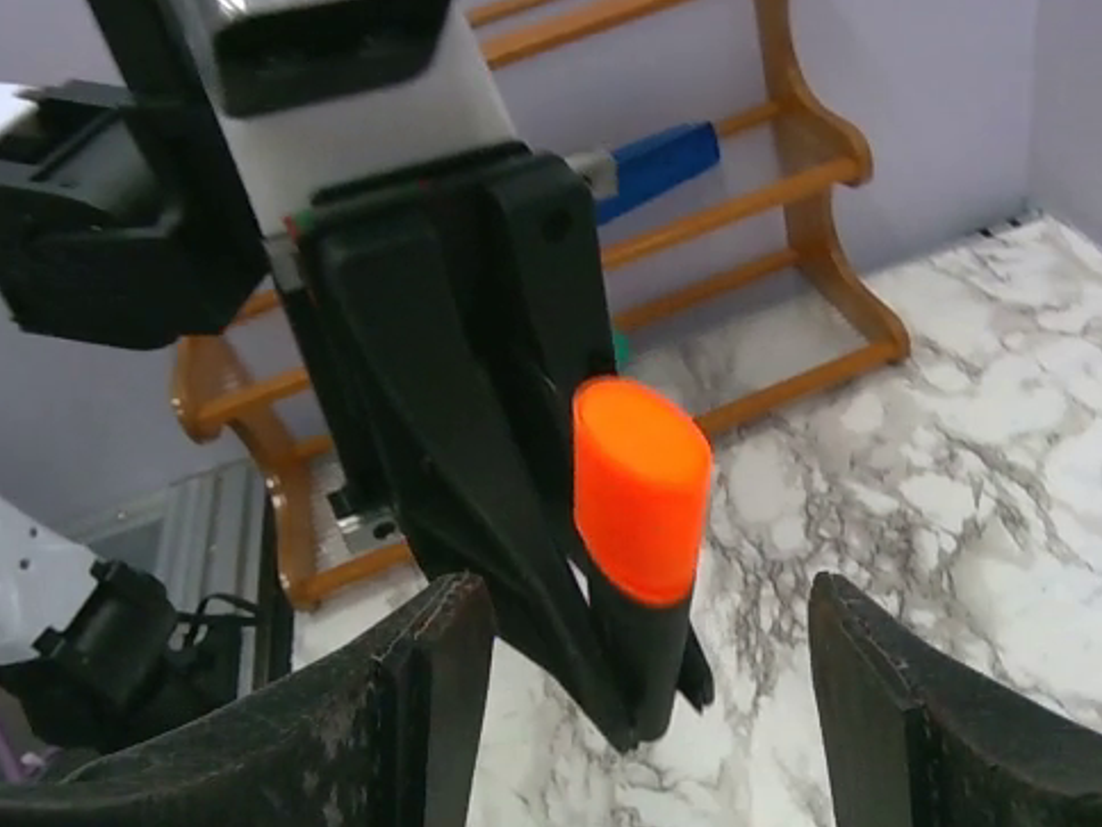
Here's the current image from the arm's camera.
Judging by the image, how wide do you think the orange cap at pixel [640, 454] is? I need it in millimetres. Close to 23 millimetres.
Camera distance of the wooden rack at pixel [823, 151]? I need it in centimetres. Close to 65.5 centimetres.
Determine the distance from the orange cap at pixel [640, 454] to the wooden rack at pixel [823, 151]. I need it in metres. Close to 0.579 metres.
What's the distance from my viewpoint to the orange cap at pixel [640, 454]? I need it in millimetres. 138 millimetres from the camera.
